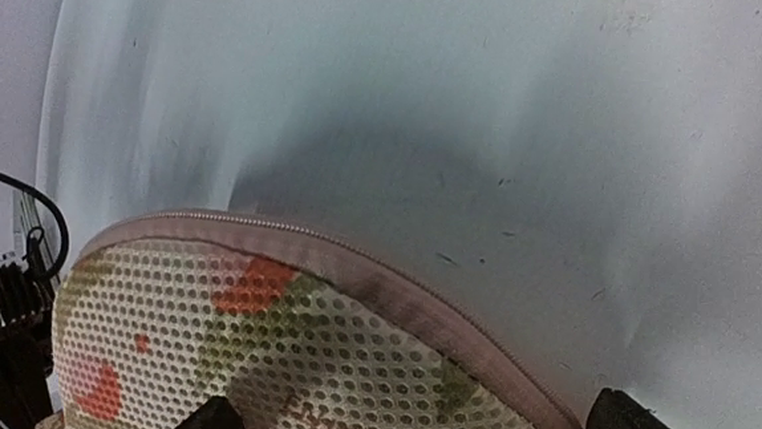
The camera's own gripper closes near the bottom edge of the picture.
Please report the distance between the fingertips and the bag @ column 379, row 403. 1 cm.
